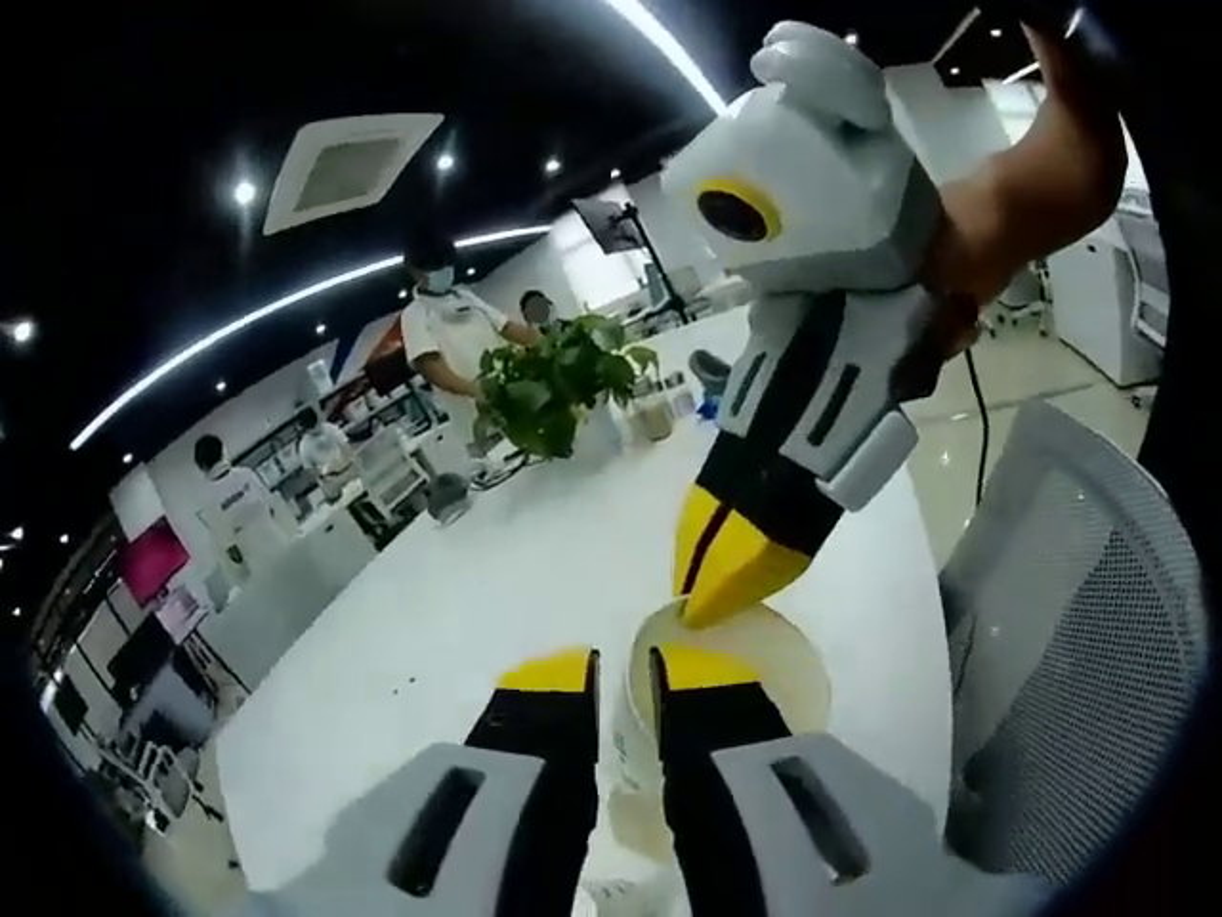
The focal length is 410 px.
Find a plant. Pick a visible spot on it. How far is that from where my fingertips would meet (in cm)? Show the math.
Where the fingertips would meet: pixel (612, 613), depth ≈ 12.4 cm
Plant: pixel (545, 386), depth ≈ 71.9 cm
Ahead = object depth − fingertip depth = 71.9 − 12.4 = 59.5 cm
Right of the fingertips ≈ -13.5 cm
Down from the fingertips ≈ -17.9 cm
Straight-line distance = √(ahead² + right² + down²) = √(59.5² + (-13.5)² + (-17.9)²) = 63.6 cm
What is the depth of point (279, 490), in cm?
356.2
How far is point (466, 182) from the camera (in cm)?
331.5
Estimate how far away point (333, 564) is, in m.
2.140
